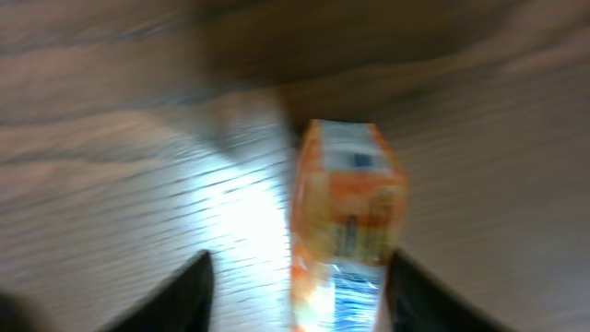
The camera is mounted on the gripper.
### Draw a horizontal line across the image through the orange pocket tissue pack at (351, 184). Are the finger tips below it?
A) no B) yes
B

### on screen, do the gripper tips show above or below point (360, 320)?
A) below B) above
B

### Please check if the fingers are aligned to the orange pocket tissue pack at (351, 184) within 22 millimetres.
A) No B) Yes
A

